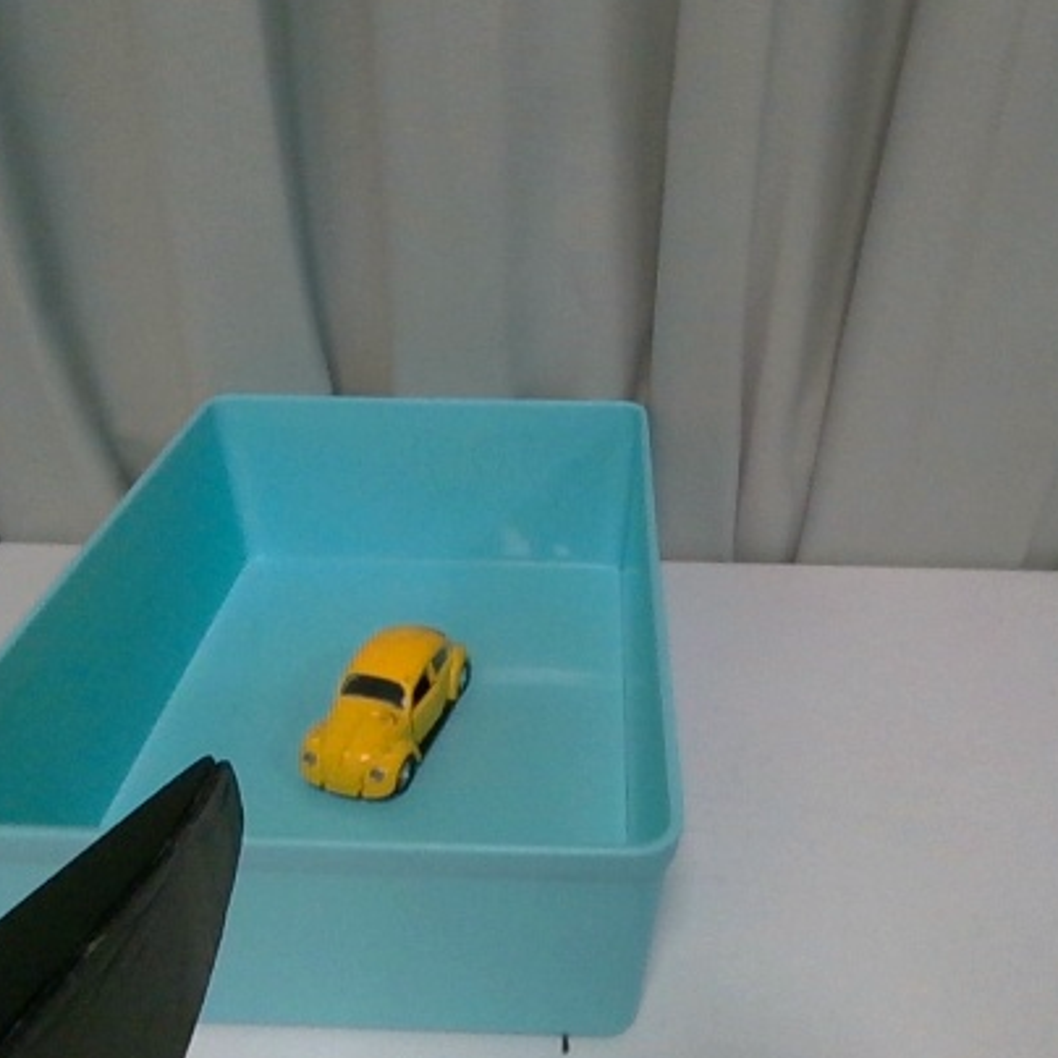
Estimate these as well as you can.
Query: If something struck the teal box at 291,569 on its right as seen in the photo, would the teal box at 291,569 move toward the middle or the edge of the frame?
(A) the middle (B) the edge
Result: (B) the edge
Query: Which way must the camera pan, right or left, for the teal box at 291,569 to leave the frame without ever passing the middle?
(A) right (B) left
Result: (A) right
